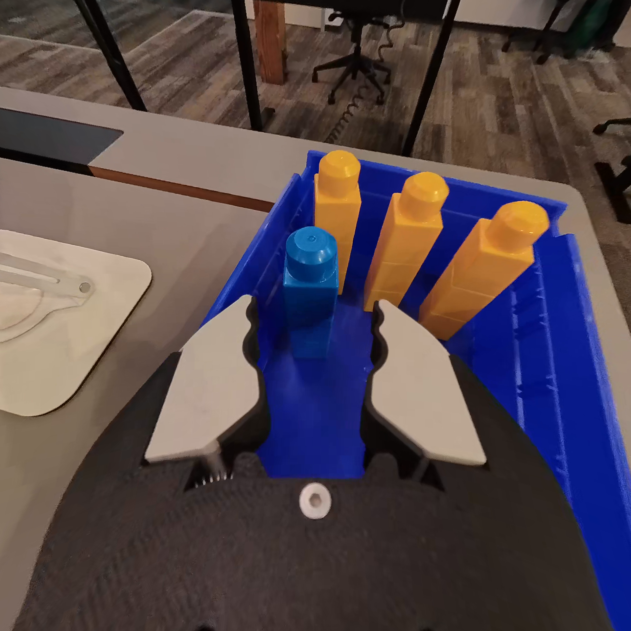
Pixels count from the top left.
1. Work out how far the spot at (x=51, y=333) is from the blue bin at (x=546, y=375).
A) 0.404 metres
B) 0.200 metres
A) 0.404 metres
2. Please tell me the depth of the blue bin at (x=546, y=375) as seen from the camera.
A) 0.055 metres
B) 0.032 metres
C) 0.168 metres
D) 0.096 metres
C) 0.168 metres
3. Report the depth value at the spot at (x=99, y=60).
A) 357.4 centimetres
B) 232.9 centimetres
B) 232.9 centimetres
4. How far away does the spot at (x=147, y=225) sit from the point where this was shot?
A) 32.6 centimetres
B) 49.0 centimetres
A) 32.6 centimetres
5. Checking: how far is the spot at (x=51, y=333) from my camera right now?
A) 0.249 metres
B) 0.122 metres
A) 0.249 metres
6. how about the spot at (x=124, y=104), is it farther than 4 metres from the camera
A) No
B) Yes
A) No
